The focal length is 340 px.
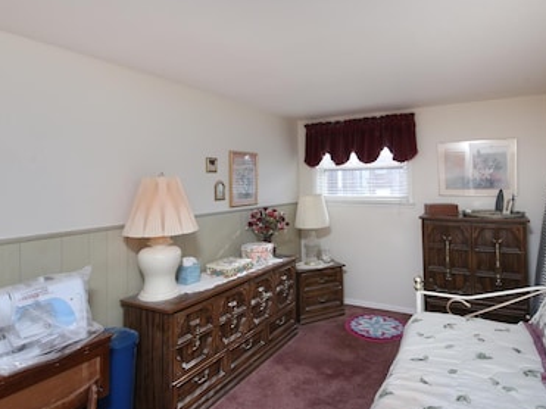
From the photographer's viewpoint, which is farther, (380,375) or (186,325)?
(380,375)

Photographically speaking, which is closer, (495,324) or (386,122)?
(495,324)

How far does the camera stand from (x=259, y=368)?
287 cm

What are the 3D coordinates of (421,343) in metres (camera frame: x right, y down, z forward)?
(0.87, 0.80, 1.97)

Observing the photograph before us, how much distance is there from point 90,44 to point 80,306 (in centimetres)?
149

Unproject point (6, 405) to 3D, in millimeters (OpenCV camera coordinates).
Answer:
(-1101, 835, 1468)

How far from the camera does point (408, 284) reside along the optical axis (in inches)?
155

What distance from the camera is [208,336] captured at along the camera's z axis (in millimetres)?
2429

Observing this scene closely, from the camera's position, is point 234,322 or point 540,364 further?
point 234,322

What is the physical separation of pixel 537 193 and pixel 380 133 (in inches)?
66.2

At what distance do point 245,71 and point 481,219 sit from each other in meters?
2.54

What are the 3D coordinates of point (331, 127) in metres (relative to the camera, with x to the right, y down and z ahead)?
(0.73, -0.94, 4.19)

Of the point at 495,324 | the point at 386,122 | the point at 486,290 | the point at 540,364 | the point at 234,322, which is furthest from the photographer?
the point at 386,122

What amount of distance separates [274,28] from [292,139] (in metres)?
2.60

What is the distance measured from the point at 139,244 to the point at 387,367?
7.20ft

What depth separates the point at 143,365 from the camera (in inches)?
88.1

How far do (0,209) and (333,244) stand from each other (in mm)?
3424

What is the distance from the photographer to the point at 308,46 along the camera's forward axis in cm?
209

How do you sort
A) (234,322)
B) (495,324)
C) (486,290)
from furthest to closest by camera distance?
(486,290)
(234,322)
(495,324)

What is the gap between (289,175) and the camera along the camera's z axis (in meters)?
4.41

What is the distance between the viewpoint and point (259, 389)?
2577mm

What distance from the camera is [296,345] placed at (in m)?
3.28

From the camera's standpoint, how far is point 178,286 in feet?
8.38
